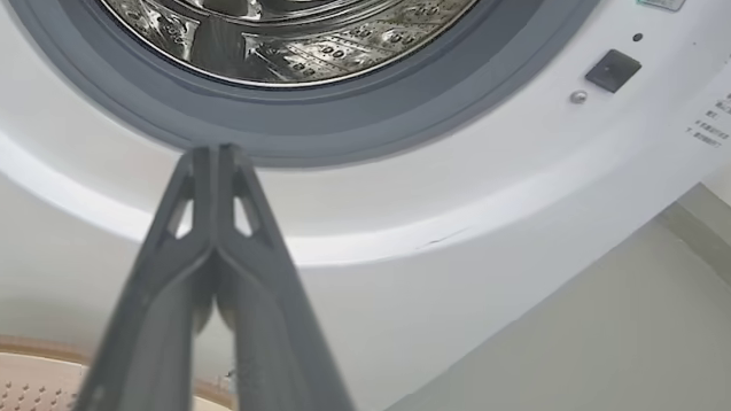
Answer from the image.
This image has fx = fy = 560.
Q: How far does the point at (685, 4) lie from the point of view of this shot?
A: ~335 mm.
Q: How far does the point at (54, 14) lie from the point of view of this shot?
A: ~289 mm.
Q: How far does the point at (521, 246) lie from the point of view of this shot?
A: ~432 mm.
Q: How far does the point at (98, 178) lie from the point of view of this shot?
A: ~378 mm.
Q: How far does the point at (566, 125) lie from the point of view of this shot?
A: ~384 mm.
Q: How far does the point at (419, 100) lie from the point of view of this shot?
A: ~371 mm.
